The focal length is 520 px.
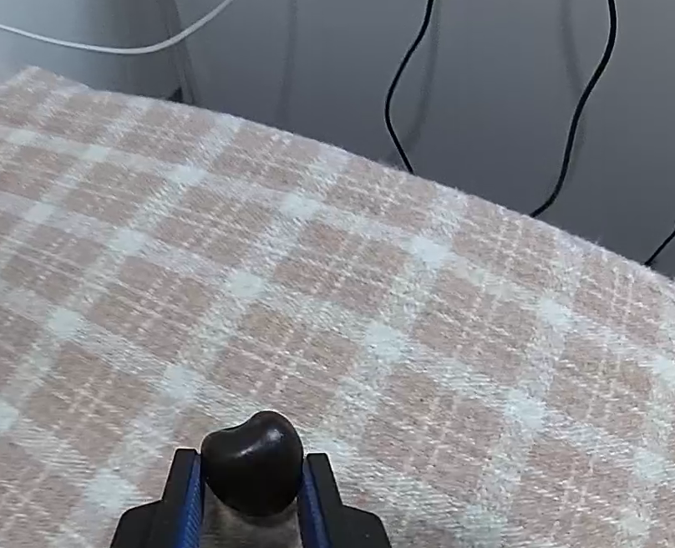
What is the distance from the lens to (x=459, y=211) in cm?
19.1

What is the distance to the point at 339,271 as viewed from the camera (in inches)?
6.76

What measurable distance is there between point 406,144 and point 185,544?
0.39 metres

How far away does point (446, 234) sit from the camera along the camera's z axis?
0.18 metres

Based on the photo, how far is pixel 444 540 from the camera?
0.405ft

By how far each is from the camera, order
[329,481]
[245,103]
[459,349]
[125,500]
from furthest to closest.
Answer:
[245,103]
[459,349]
[125,500]
[329,481]

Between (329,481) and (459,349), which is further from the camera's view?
(459,349)

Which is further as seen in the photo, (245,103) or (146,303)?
(245,103)

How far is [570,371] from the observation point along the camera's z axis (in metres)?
0.15

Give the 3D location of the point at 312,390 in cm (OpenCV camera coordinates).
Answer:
(-0.7, 3.4, 14.7)

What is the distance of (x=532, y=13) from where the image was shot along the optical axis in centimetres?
29.2

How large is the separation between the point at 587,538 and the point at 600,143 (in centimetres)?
30.0

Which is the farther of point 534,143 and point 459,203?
point 534,143

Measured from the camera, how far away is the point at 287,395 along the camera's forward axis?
0.15m

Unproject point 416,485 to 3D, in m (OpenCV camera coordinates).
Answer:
(0.023, 0.057, 0.132)

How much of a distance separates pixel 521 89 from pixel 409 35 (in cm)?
8.7

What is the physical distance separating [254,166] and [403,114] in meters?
0.23

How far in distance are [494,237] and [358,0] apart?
240 millimetres

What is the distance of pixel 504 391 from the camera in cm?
15.0

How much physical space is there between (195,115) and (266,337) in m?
0.12

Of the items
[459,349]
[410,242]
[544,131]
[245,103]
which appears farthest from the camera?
[245,103]

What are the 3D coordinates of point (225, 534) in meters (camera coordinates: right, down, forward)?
(-0.028, 0.069, 0.122)

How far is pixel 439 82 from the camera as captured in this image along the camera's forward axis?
0.36 meters
